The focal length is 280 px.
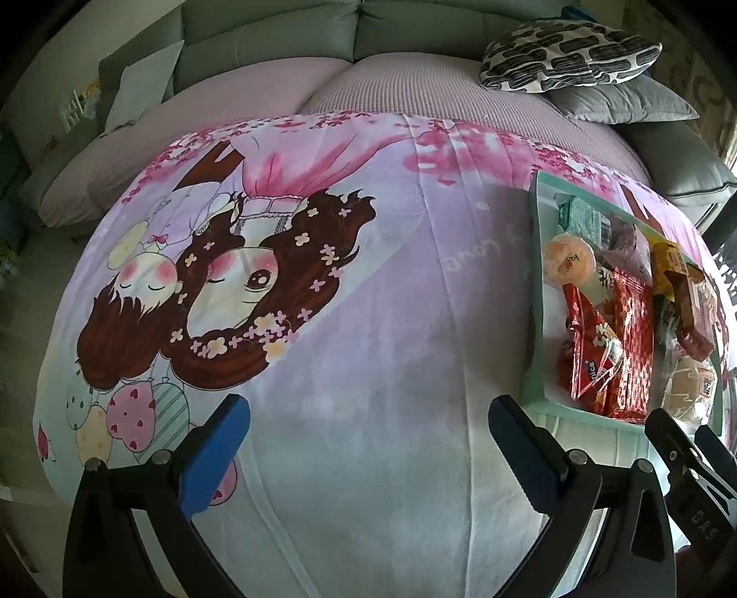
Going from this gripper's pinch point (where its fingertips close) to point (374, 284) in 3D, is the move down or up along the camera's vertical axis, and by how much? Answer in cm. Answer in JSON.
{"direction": "up", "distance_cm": 5.9}

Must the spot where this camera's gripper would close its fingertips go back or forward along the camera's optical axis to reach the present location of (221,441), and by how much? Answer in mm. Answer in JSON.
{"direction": "back", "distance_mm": 50}

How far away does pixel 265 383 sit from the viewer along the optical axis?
0.580ft

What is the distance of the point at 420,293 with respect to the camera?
0.201 m

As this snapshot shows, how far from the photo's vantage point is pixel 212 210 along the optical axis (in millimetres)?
247

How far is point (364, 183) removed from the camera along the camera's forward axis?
25.7cm

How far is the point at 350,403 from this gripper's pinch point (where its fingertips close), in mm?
45

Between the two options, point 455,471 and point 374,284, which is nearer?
point 455,471

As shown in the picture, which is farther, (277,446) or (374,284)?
(374,284)

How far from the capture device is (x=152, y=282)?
216 mm

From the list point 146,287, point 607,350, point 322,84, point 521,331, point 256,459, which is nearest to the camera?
point 607,350

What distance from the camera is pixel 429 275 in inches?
8.15

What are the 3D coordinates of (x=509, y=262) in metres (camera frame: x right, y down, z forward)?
(0.117, -0.044, 0.209)

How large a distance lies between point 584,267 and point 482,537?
0.674 ft

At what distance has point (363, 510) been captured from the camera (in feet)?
0.457

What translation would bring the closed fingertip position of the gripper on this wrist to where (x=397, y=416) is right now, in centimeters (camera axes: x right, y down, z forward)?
(1.9, 2.6, 3.5)

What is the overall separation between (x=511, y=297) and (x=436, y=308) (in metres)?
0.062

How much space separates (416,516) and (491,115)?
0.518 metres

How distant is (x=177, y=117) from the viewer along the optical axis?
468 mm

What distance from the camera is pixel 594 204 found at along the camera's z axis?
0.718 ft

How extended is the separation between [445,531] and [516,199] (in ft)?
0.961

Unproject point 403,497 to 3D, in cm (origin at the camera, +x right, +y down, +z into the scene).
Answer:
(2.1, 10.6, 14.2)

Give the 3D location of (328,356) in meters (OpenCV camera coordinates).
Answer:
(-0.025, 0.026, 0.184)

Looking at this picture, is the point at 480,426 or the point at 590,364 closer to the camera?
the point at 590,364

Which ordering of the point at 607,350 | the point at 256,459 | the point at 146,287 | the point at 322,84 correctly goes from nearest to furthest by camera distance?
the point at 607,350 < the point at 256,459 < the point at 146,287 < the point at 322,84

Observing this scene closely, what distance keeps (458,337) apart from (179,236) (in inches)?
10.86

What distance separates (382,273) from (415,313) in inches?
1.62
